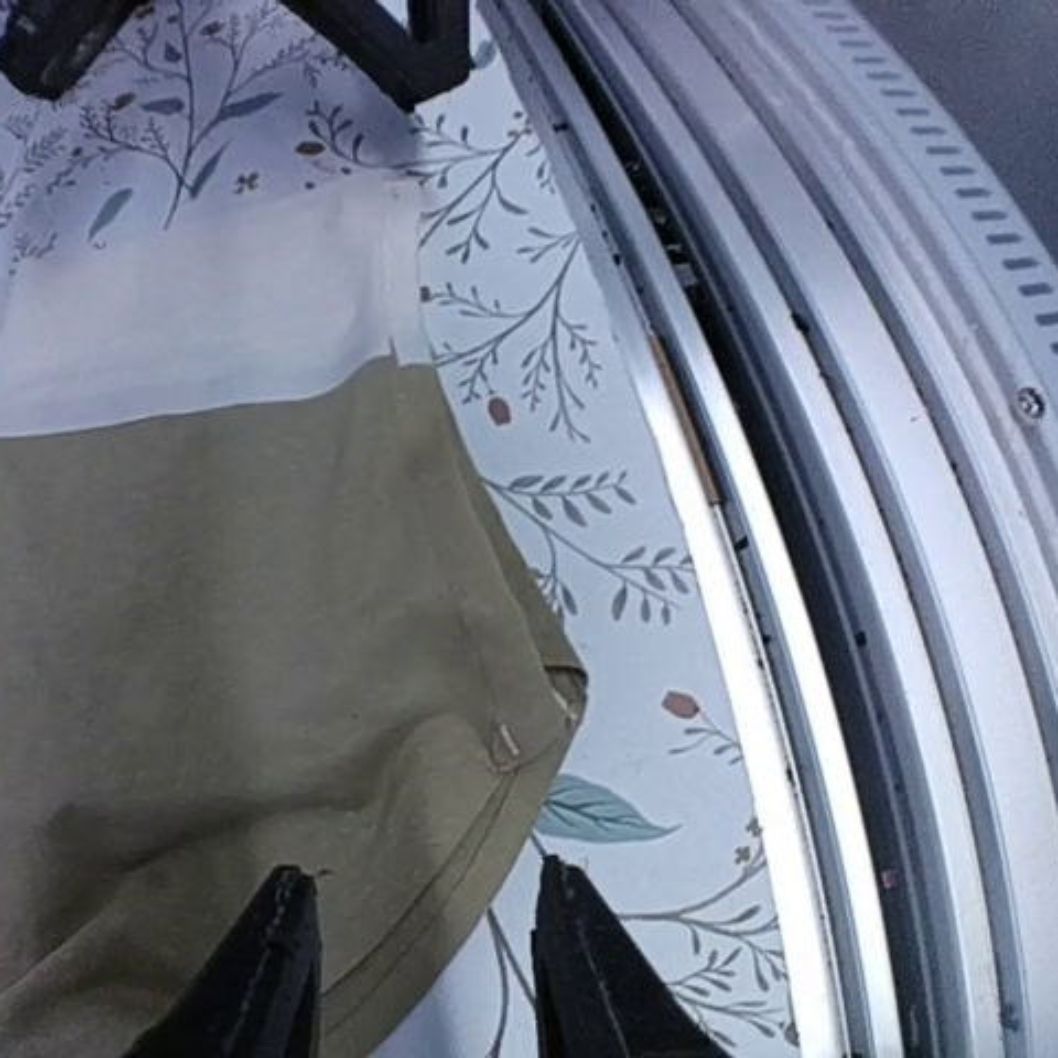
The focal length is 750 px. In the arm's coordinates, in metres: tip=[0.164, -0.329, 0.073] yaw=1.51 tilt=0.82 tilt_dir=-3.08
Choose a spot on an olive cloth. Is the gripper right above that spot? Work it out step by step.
Olive cloth: at (252, 633)
Going straight down, the gripper lands at: (467, 858)
Error right in the image ≈ -0.050 m
Error up in the image ≈ 0.051 m
Image right, in the arm's axes = (cos(yaw), sin(yaw)) = (cos(1.51), sin(1.51)) = (0.061, 0.998)
Image up, in the arm's axes = (-sin(yaw), cos(yaw)) = (-0.998, 0.061)
Move = error right × image right + error up × image up = -0.050 × (0.061, 0.998) + 0.051 × (-0.998, 0.061) = (-0.054, -0.047) m
New position = tip + move = (0.164, -0.329) + (-0.054, -0.047) = (0.110, -0.376) m
Length of the move = √((-0.054)² + (-0.047)²) = 0.072 m
Lined up (within 0.02 m)? 0.072 ≥ 0.02, so no
